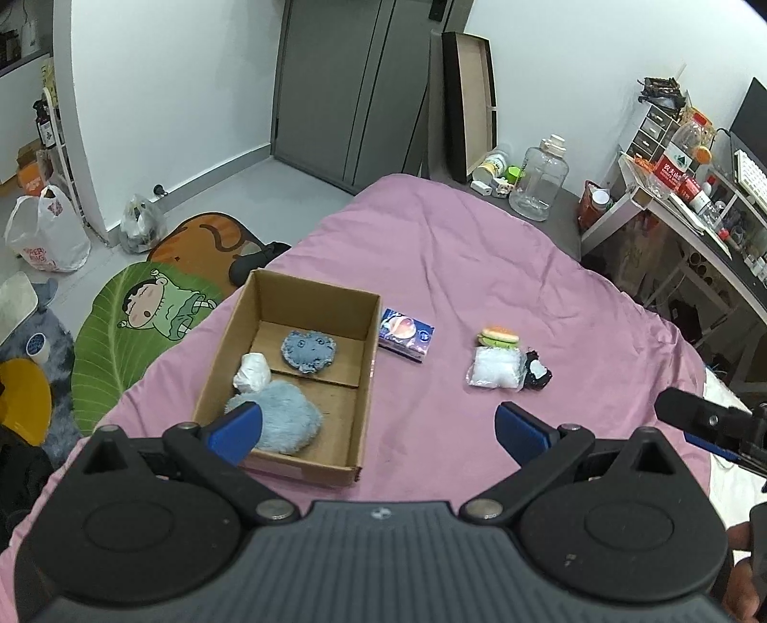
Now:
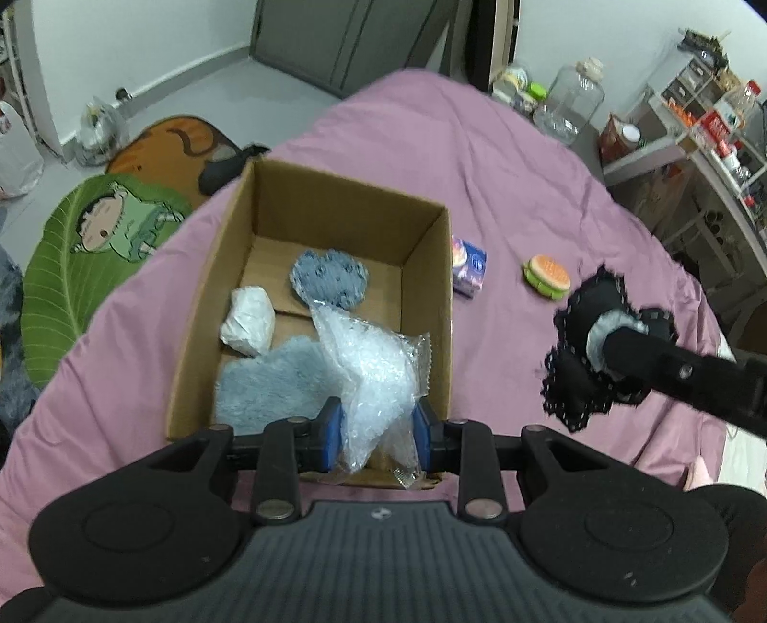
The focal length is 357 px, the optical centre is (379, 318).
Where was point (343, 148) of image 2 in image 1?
[329, 253]
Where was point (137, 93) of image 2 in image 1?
[172, 189]
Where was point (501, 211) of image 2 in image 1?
[456, 292]
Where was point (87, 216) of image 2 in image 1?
[132, 297]
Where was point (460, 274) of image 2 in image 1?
[408, 344]
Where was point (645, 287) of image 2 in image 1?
[607, 340]
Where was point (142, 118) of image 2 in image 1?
[177, 213]
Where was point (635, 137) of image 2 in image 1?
[605, 199]
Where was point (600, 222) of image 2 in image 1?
[560, 288]
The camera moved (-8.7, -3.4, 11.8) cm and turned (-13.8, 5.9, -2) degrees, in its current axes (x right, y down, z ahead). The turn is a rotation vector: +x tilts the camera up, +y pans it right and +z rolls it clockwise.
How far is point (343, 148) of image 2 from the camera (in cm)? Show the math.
Same point in image 1: (329, 253)
Lens distortion: too large to triangulate
Depth ≈ 39.0 cm
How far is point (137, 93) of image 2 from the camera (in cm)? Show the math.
Same point in image 1: (172, 189)
Lens distortion: too large to triangulate
Depth ≈ 82.3 cm
